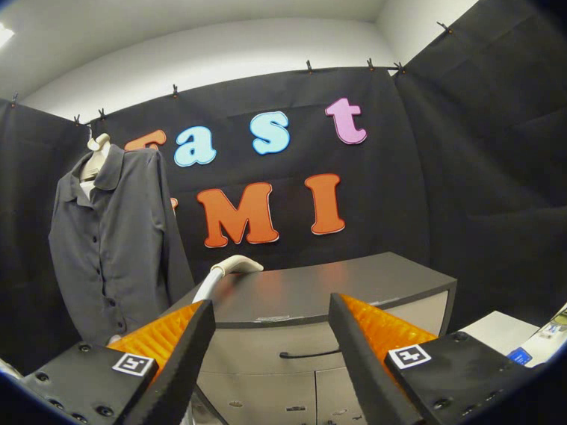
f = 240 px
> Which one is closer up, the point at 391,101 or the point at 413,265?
the point at 413,265
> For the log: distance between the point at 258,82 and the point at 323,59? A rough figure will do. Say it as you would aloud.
fifty-five centimetres
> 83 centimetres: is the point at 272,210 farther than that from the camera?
yes
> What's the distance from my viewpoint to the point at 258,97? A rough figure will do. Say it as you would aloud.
one hundred twenty-six centimetres
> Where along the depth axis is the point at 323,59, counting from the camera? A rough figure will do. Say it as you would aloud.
one hundred thirty-five centimetres
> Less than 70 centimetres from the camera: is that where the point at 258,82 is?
no
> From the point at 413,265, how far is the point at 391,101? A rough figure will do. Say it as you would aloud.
one hundred fifteen centimetres
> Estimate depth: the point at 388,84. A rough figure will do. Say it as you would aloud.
one hundred twenty-one centimetres
